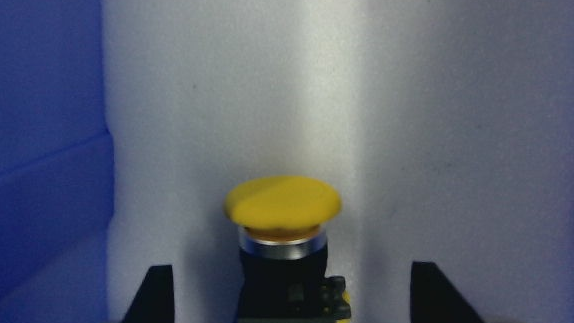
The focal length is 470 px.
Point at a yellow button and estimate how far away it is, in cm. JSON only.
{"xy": [281, 203], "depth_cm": 15.1}
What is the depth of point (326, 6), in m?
0.166
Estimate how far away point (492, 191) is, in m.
0.168
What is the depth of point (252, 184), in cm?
16.9
